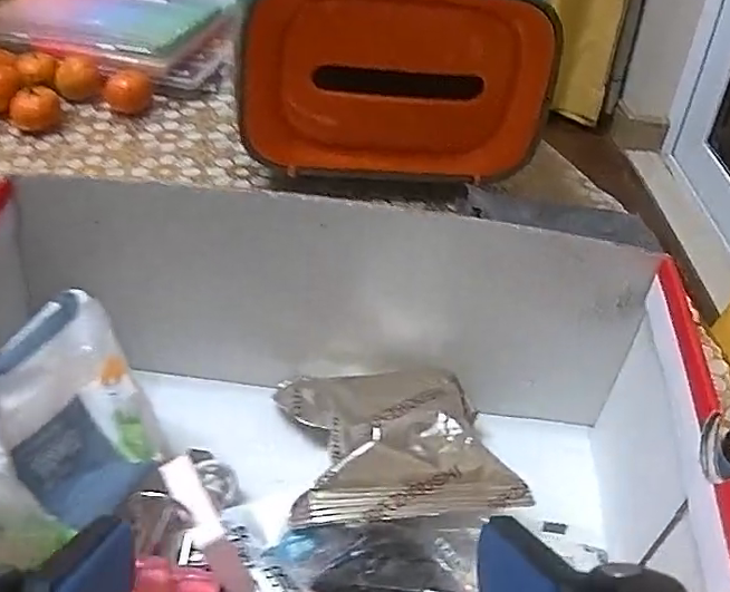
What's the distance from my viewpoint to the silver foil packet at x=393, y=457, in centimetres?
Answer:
~31.6 centimetres
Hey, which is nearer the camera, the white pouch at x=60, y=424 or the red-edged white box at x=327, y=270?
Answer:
the white pouch
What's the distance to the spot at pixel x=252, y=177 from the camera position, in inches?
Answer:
~20.8 inches
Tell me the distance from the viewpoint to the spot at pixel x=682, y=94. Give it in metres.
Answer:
~1.548 metres
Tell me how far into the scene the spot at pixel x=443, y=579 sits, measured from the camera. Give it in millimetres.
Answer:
~288 millimetres
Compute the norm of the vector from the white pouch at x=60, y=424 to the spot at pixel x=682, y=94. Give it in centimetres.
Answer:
~153.8 centimetres
